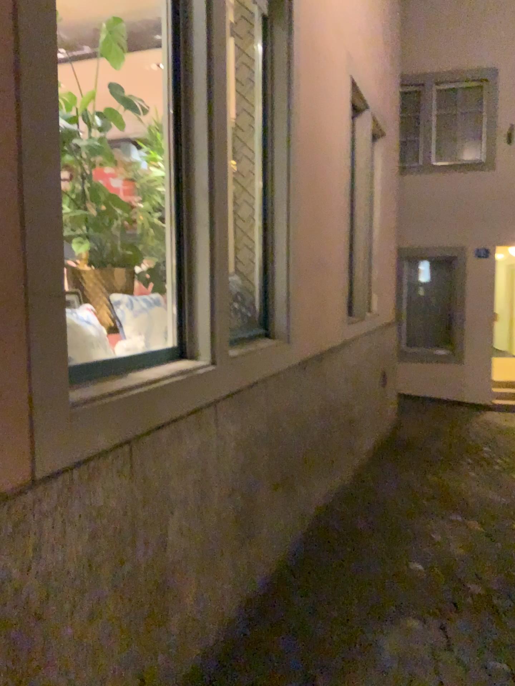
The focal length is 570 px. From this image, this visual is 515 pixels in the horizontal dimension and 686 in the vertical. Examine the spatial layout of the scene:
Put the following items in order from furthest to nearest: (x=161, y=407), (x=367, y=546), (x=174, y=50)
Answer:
(x=367, y=546) > (x=174, y=50) > (x=161, y=407)

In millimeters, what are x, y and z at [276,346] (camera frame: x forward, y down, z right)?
(3080, 55, 107)

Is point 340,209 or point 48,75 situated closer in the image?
point 48,75

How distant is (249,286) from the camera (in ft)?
10.5

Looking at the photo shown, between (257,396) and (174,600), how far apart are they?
1046 millimetres

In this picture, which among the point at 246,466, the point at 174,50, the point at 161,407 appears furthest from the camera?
the point at 246,466

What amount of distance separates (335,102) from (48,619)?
380 cm

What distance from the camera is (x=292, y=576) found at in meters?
3.11

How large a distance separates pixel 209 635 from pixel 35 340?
151 cm

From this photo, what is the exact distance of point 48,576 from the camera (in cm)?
138

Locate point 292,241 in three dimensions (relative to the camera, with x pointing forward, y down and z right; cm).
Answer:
(337, -55, 21)

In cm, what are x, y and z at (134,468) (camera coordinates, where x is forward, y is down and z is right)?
(175, 41, -37)

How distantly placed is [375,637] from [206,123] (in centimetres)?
234

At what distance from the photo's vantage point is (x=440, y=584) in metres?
3.14

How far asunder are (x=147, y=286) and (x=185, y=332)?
631mm

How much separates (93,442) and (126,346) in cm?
65

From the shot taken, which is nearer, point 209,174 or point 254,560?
point 209,174

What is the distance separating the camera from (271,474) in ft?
9.71

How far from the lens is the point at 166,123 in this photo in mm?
2305

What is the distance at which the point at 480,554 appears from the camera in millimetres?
3586

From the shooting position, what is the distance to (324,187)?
12.9 ft

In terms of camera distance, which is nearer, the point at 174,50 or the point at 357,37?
the point at 174,50

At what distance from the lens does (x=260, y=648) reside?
7.89 ft
